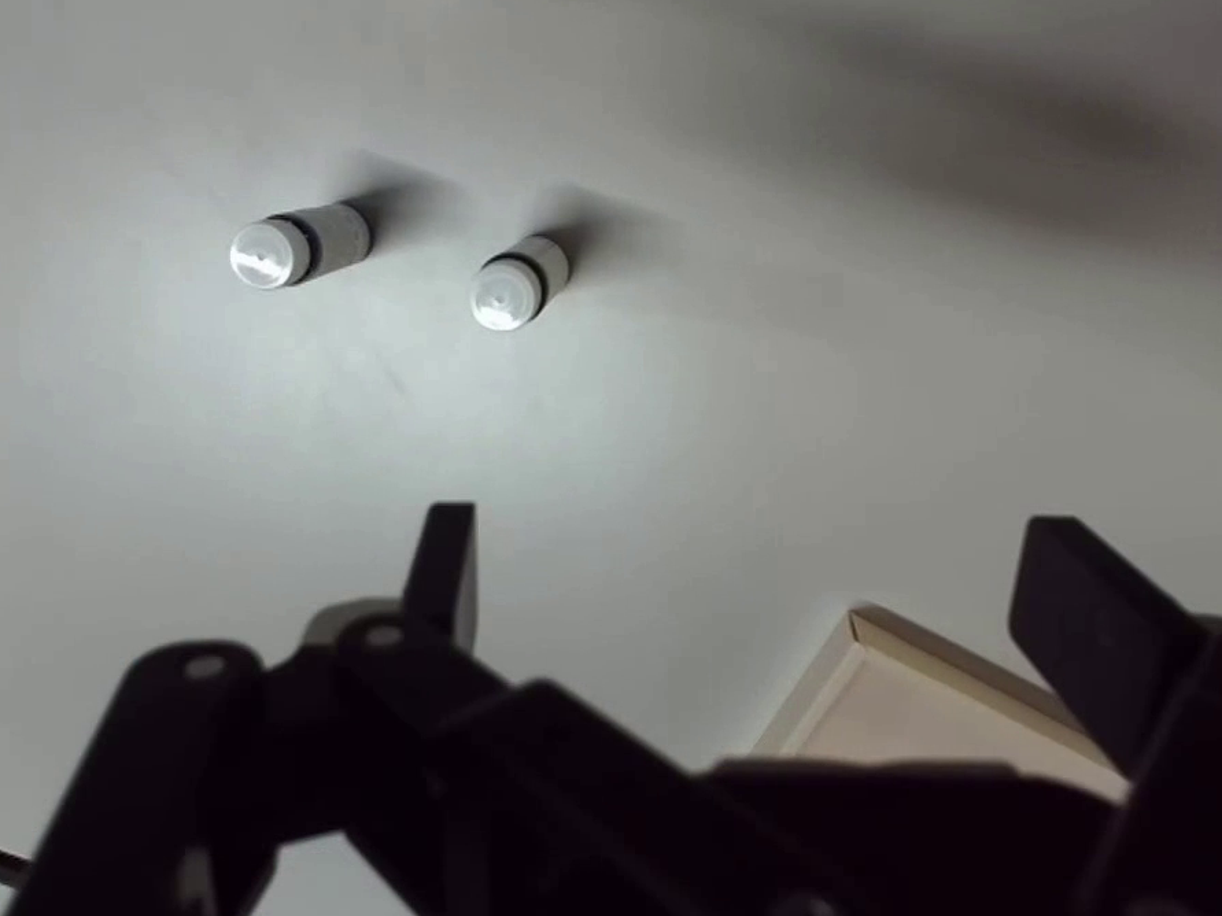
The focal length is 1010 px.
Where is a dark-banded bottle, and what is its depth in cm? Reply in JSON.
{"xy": [536, 269], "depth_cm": 32.6}
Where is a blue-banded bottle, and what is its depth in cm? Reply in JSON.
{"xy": [327, 242], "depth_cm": 34.1}
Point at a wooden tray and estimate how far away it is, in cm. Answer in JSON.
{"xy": [956, 673], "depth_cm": 39.6}
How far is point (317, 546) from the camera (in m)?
0.43
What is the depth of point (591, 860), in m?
0.08
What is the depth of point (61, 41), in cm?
38.3
